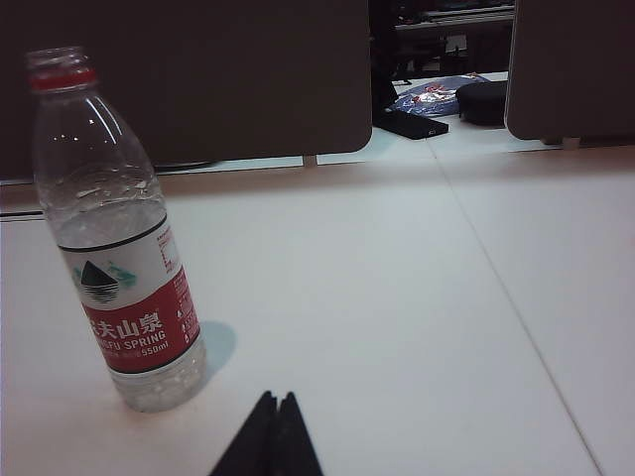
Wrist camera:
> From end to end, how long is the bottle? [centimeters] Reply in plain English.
22.4 cm.
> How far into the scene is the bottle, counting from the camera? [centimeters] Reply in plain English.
Around 24.3 cm.
